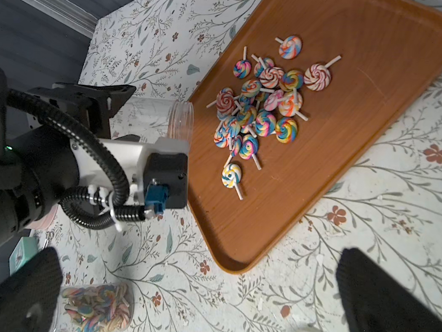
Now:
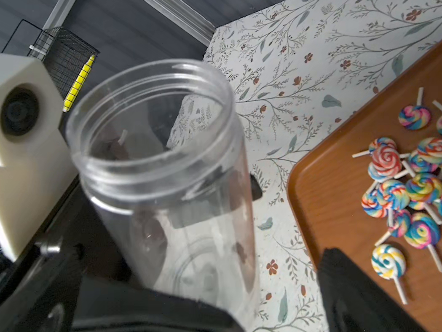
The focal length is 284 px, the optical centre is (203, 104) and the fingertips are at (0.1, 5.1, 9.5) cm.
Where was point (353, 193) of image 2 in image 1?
[209, 135]
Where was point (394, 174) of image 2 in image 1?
[231, 112]
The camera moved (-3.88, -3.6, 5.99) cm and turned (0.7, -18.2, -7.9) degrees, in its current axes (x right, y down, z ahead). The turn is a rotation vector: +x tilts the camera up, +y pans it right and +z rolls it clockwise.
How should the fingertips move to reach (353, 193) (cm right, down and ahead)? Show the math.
In image 1: (209, 135)
Lens distortion: small
Without the rotation = (209, 135) rotated by (-0.7, 18.2, 7.9) degrees = (298, 147)
Parallax in x = 298 - 353 = -55 px
Pixels from centre = 298 - 203 = 95 px
Depth = (focal length * move right - pixels from centre * move ahead) / parallax = (284 * (-3.88) - 95 * 5.99) / (-55) = (-1101.92 - 569.05) / (-55) = -1670.97 / (-55) = 30.4 cm
Right of the camera ≈ 16.2 cm
Down from the camera ≈ 9.0 cm
From the fingertips = (right, down, depth) - fingertips = (16.2, 9.0, 30.4) - (0.1, 5.1, 9.5) = (16.1, 3.9, 20.9) cm
Between the fingers? no
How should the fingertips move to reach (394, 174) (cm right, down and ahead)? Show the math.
In image 1: (231, 112)
Lens distortion: small
Without the rotation = (231, 112) rotated by (-0.7, 18.2, 7.9) degrees = (326, 127)
Parallax in x = 326 - 394 = -68 px
Pixels from centre = 326 - 203 = 123 px
Depth = (focal length * move right - pixels from centre * move ahead) / parallax = (284 * (-3.88) - 123 * 5.99) / (-68) = (-1101.92 - 736.77) / (-68) = -1838.69 / (-68) = 27.0 cm
Right of the camera ≈ 18.2 cm
Down from the camera ≈ 6.2 cm
From the fingertips = (right, down, depth) - fingertips = (18.2, 6.2, 27.0) - (0.1, 5.1, 9.5) = (18.1, 1.1, 17.5) cm
Between the fingers? no
